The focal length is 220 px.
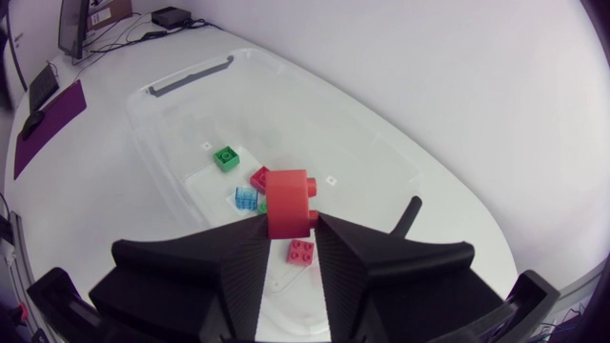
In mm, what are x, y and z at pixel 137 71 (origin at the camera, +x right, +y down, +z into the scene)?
(-470, -263, 476)

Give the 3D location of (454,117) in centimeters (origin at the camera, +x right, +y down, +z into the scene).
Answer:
(37.1, -10.1, 40.5)

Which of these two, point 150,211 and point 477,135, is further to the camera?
point 477,135

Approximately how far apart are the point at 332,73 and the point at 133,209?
1.853ft

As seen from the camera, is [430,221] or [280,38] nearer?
[430,221]

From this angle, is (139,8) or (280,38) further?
(139,8)

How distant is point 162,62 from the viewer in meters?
0.519

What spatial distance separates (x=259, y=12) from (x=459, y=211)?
0.799m

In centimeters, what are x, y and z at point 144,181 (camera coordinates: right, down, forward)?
(-26.1, 3.6, 30.5)

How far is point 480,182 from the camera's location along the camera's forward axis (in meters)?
0.427

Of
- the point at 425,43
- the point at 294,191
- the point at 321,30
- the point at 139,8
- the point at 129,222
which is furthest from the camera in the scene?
the point at 139,8

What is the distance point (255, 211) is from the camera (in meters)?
0.317

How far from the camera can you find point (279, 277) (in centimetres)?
26.7

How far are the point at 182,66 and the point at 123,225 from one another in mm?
460

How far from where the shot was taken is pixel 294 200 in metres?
0.094

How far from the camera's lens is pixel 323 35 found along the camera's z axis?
50.5 cm

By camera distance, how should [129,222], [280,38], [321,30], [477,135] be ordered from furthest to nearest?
[280,38], [321,30], [477,135], [129,222]

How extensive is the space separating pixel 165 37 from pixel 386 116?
32.83 inches

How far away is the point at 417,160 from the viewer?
1.520 ft

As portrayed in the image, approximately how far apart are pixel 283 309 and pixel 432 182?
16.14 inches

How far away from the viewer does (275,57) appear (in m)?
0.615

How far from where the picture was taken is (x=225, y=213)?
1.006ft

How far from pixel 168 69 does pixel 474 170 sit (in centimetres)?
88.3
